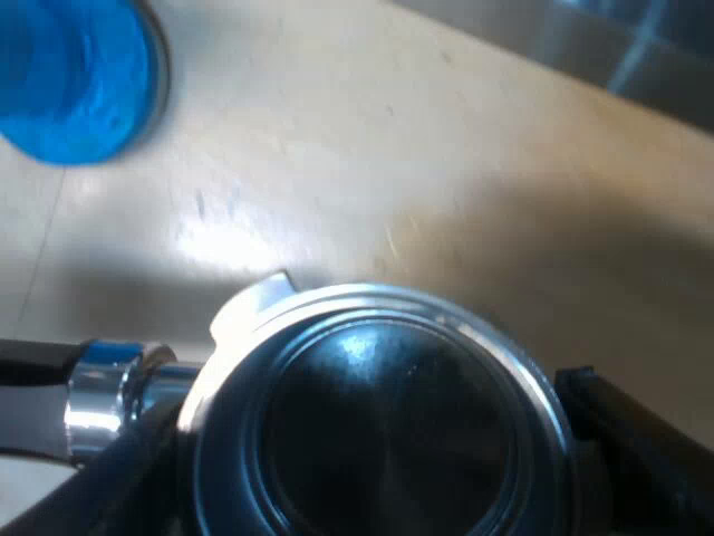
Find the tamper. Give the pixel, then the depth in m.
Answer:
[73,78], 0.163 m

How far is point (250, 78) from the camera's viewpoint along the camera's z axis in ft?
0.582

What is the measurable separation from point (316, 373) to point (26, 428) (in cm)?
6.0

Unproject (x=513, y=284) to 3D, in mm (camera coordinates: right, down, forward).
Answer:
(37, 1, 171)

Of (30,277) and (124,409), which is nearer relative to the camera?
(124,409)

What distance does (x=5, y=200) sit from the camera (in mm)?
199

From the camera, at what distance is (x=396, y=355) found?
0.114m

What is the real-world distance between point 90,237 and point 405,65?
10.0 centimetres

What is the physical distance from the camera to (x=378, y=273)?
0.584 ft

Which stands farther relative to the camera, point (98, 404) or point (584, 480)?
point (98, 404)

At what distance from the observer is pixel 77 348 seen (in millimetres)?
137

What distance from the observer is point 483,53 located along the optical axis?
16.4cm

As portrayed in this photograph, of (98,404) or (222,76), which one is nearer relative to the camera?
(98,404)

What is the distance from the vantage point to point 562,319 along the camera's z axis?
0.170m

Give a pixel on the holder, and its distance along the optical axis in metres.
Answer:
(379, 413), 0.115 metres

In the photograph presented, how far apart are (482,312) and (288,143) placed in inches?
2.62

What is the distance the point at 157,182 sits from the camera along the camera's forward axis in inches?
7.40

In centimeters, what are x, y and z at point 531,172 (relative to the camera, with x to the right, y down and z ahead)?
(4.0, -2.6, 16.6)

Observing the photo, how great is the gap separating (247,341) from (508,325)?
9.2 centimetres
